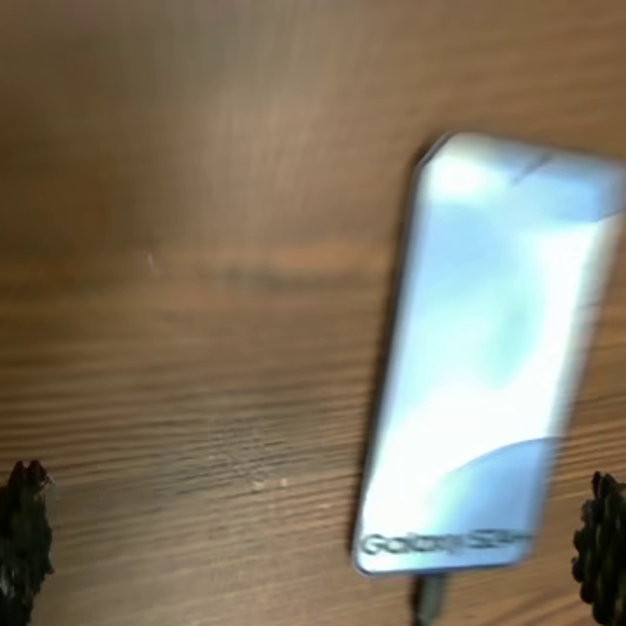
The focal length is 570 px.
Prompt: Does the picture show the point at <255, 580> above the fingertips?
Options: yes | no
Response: no

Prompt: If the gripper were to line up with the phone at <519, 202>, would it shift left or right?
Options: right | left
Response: right

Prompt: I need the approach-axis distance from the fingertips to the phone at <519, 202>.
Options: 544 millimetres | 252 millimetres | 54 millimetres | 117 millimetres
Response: 117 millimetres

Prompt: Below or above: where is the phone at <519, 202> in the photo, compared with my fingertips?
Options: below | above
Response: above

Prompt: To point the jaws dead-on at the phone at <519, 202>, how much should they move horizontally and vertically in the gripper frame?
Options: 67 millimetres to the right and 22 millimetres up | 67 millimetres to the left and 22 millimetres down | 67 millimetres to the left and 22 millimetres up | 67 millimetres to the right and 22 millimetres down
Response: 67 millimetres to the right and 22 millimetres up

